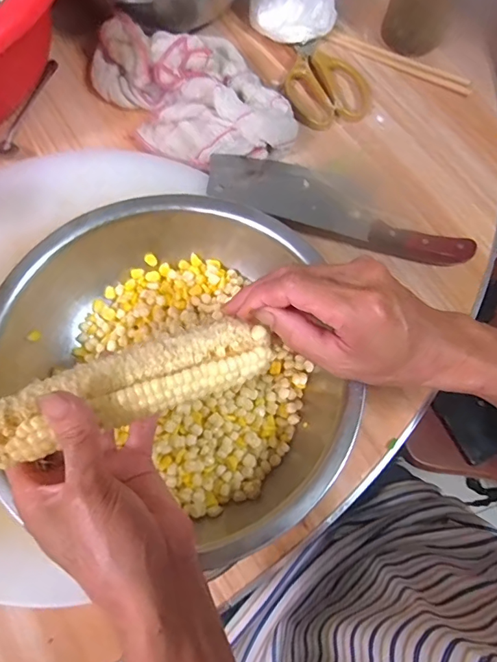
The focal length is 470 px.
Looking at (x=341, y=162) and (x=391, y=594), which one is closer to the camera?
(x=391, y=594)

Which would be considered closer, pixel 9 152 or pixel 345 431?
pixel 345 431

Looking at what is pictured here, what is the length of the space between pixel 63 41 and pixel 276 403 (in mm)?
543

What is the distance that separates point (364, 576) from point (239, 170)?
0.413m

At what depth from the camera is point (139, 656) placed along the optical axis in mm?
245

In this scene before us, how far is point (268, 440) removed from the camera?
383mm

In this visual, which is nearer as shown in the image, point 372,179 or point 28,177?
point 28,177

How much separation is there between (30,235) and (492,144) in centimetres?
53.0

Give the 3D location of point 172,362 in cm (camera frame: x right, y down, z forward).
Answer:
(-4.8, 2.0, 29.7)

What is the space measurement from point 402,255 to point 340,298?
259 millimetres

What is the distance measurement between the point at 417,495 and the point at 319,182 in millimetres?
363

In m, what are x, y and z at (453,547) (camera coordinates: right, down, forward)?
(0.186, 0.196, 0.429)

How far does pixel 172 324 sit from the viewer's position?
41.2cm

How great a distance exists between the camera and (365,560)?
429 millimetres

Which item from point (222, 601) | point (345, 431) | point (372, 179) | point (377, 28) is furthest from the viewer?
point (377, 28)

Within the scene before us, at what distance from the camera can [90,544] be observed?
0.241m

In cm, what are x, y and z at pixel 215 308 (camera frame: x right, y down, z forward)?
(-2.9, -2.0, 41.3)

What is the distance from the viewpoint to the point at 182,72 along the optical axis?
1.680ft

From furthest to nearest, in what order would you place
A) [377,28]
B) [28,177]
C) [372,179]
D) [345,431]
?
[377,28], [372,179], [28,177], [345,431]

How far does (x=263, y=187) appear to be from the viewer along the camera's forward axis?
49.9 cm

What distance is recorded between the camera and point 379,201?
0.516m

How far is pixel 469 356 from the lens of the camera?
0.311m

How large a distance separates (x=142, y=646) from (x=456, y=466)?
0.637m
